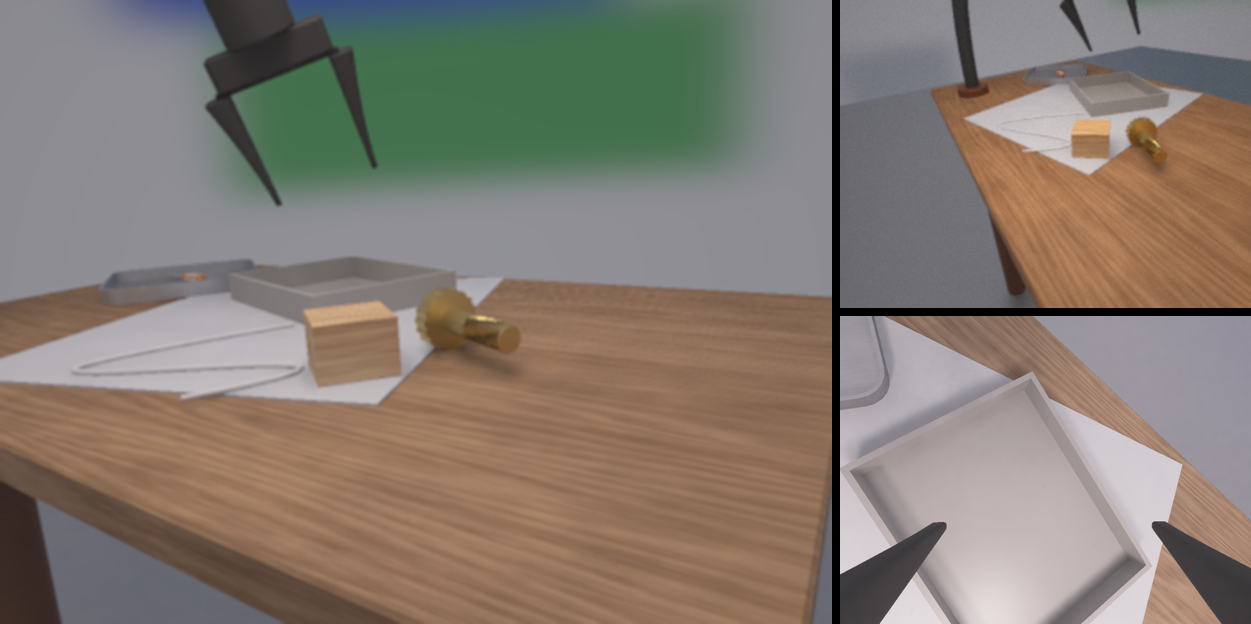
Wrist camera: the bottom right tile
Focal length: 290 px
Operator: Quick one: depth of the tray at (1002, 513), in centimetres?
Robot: 26.1 cm
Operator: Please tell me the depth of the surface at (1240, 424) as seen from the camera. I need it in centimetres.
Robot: 164.7 cm
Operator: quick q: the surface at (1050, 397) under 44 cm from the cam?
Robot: Yes
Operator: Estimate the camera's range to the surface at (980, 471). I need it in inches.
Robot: 10.2 in
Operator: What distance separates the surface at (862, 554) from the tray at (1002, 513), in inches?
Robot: 4.5 in
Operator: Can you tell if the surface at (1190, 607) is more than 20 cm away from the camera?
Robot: Yes
